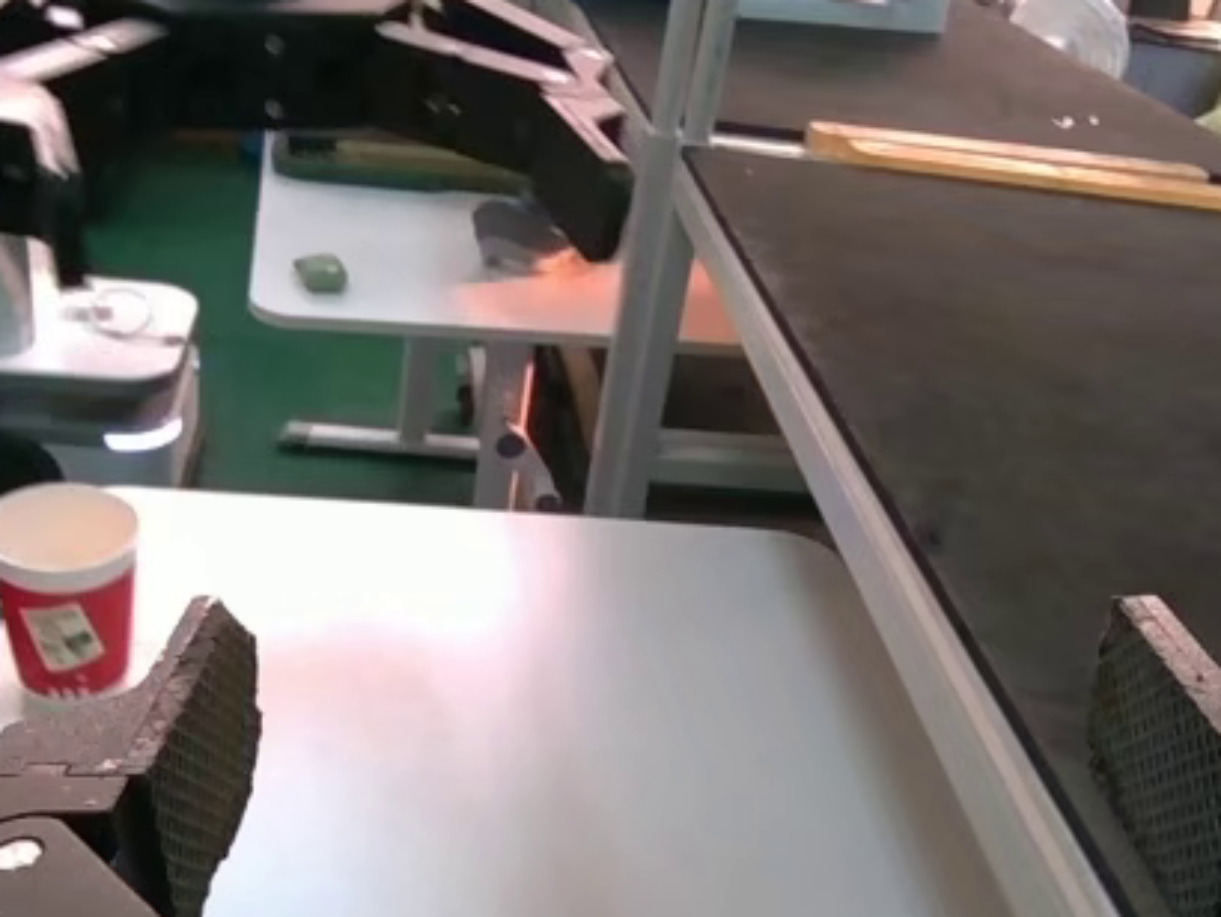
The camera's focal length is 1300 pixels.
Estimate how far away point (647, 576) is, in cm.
94.0
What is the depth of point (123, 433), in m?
2.020
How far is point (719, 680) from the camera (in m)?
0.847
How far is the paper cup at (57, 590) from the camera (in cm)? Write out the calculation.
Physical span ≈ 7.0 cm
Opposite edges: (0, 609), (134, 567)
Span in the image = sqrt((134 - 0)^2 + (609 - 567)^2) = 140 px
Distance = focal length * physical span / span in the image = 1300 * 7.0 / 140 = 65.0 cm
